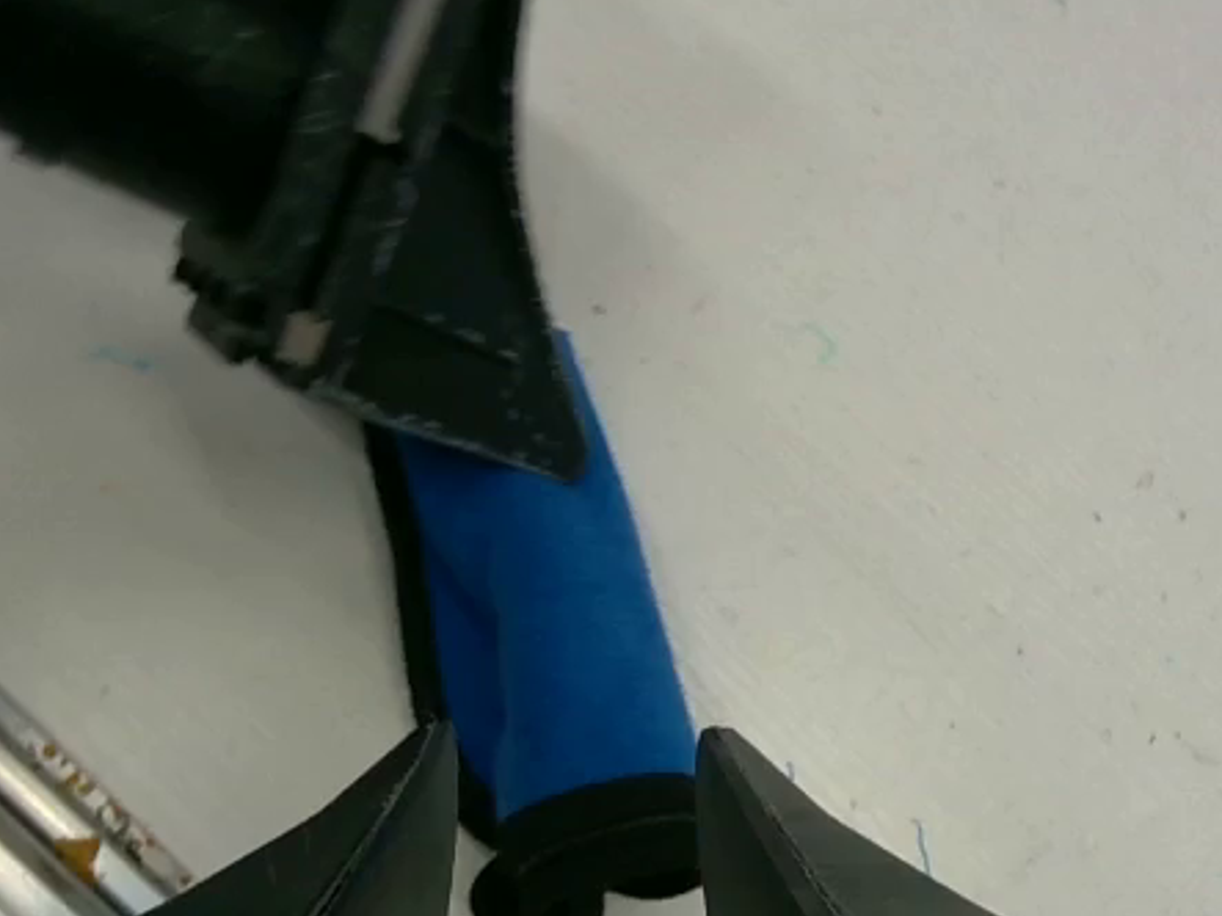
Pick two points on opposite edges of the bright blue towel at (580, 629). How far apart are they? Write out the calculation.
Real size ≈ 5.9 cm
Edge pixels: (437, 653), (661, 617)
Size in pixels = sqrt((661 - 437)^2 + (653 - 617)^2) = 227 px
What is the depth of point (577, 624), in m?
0.250
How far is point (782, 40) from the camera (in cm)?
33.0
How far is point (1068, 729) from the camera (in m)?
0.308
